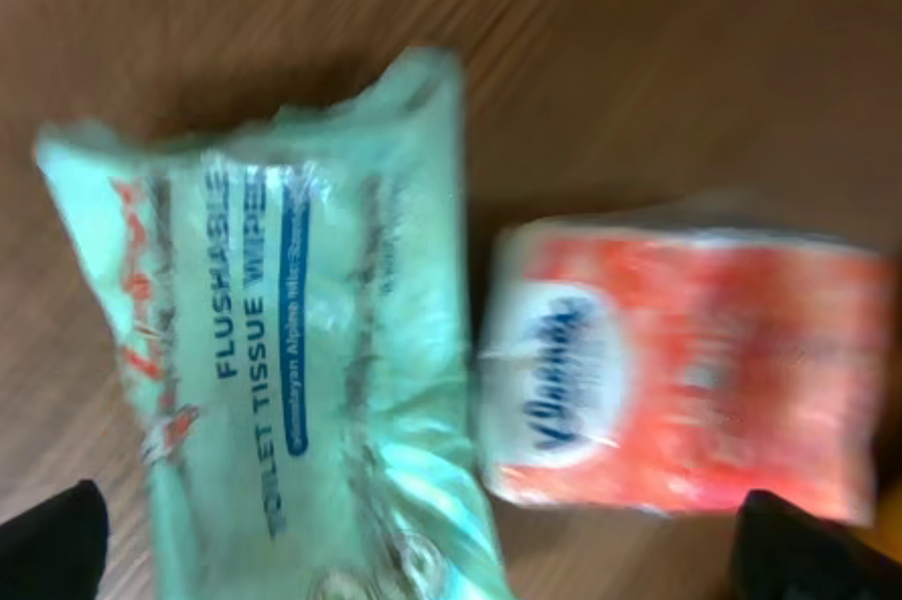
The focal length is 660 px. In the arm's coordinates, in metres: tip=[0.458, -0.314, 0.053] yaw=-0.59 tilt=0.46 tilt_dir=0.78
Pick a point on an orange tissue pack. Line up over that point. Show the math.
Orange tissue pack: at (690, 373)
Where the gripper would land: (402, 458)
Offset right in the image ≈ 0.055 m
Offset up in the image ≈ 0.016 m
Image right, in the arm's axes = (cos(yaw), sin(yaw)) = (cos(-0.59), sin(-0.59)) = (0.831, -0.556)
Image up, in the arm's axes = (-sin(yaw), cos(yaw)) = (0.556, 0.831)
Move = offset right × image right + offset up × image up = 0.055 × (0.831, -0.556) + 0.016 × (0.556, 0.831) = (0.055, -0.017) m
Goal = tip + move = (0.458, -0.314) + (0.055, -0.017) = (0.513, -0.331) m
Length of the move = √(0.055² + (-0.017)²) = 0.058 m
Lined up to begin with (within 0.02 m)? 0.058 ≥ 0.02, so no
